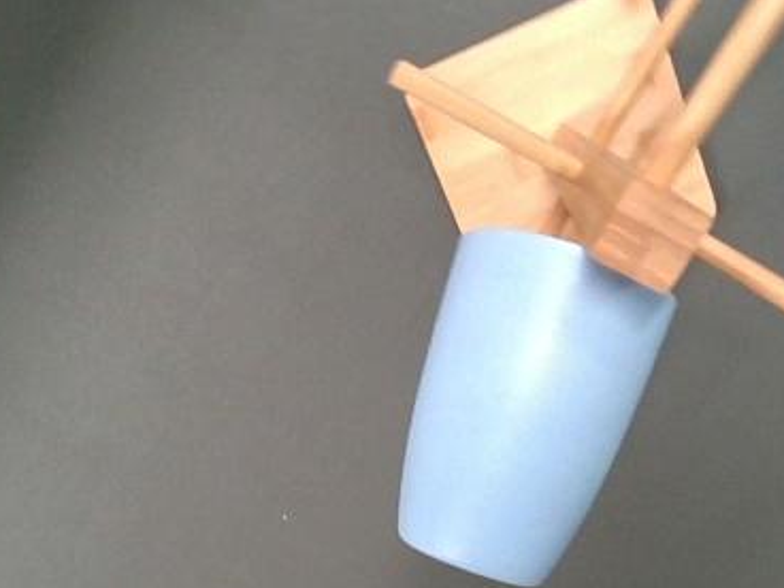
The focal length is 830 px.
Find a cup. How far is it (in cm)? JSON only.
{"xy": [546, 341], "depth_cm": 25.4}
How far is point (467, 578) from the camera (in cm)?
66.1
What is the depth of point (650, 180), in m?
0.23
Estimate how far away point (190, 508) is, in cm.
66.5
